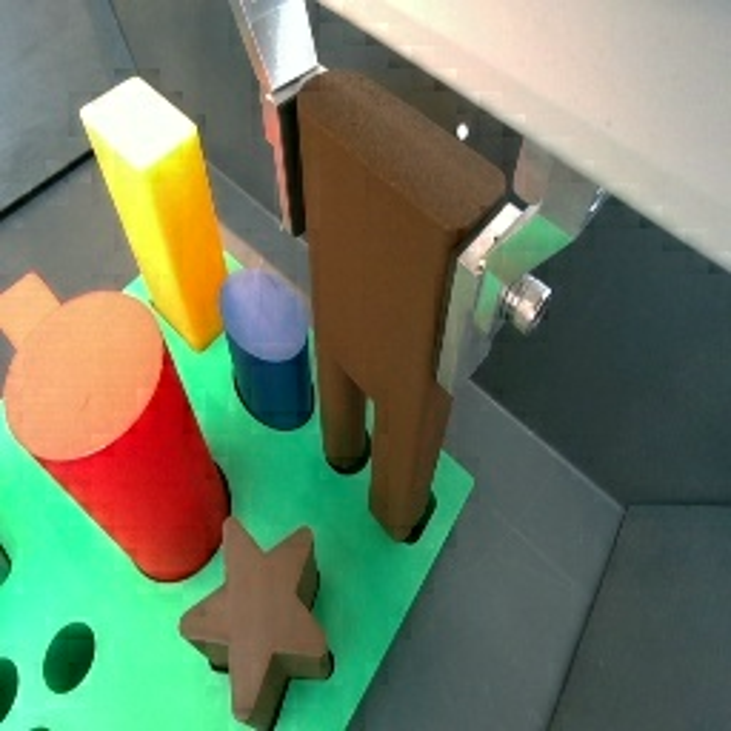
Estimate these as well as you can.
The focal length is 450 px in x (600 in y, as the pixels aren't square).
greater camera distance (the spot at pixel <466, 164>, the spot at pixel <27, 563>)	The spot at pixel <27, 563>
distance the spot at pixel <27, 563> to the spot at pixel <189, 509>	0.097 metres
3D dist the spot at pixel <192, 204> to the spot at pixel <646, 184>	0.199 metres
